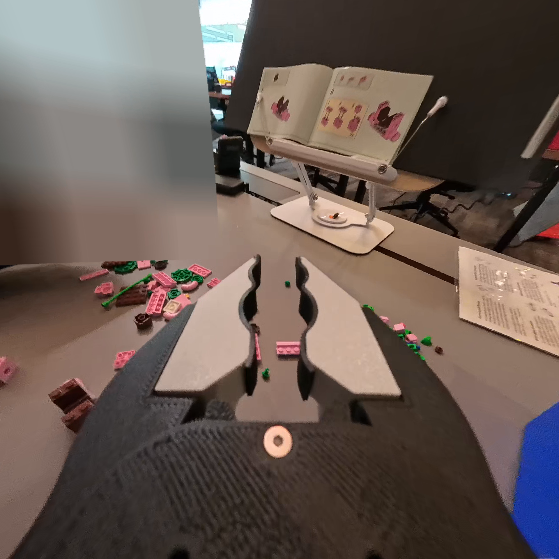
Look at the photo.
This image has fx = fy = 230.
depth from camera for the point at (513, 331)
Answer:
0.288 metres, roughly.
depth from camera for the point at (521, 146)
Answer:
0.245 metres, roughly.
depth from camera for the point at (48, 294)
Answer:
0.285 metres, roughly.
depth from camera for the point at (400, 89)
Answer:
0.293 metres, roughly.
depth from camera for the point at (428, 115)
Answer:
0.270 metres, roughly.
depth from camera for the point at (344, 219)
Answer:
0.472 metres, roughly.
